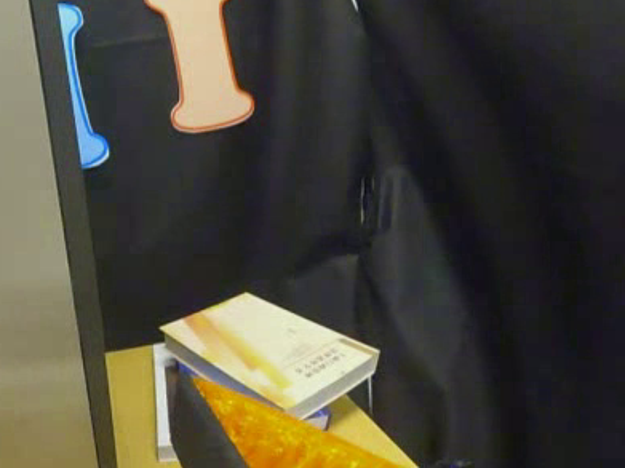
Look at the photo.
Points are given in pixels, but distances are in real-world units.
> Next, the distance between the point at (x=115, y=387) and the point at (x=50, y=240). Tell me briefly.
The distance is about 52.1cm.
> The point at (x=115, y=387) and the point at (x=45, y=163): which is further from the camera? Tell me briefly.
The point at (x=115, y=387) is deeper.
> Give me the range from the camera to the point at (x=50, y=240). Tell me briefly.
About 26.8cm.
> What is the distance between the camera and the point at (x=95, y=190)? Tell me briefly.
Estimated at 73.5cm.
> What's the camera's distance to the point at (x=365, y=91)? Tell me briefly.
Close to 95.5cm.
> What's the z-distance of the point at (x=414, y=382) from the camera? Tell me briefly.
About 97.2cm.
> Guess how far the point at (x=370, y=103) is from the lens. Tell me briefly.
Maybe 96.3cm.
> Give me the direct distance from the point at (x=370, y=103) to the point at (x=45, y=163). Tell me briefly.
Around 79.2cm.
